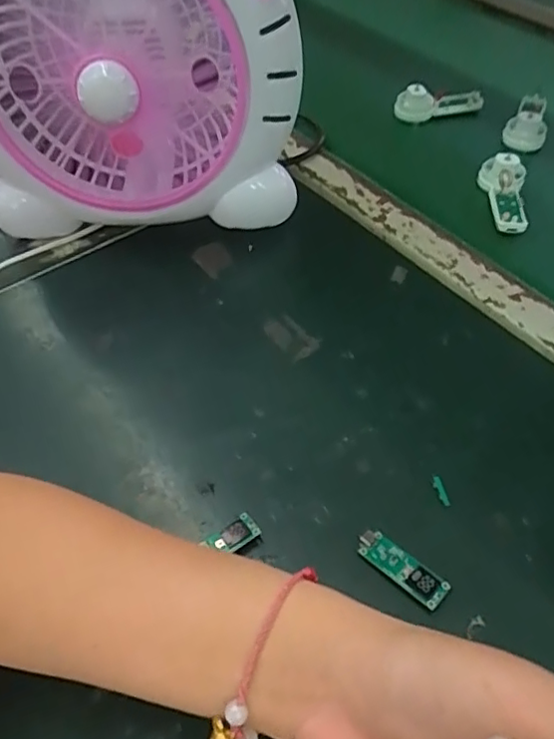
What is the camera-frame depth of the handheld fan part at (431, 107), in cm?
60.3
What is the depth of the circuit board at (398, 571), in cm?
32.2
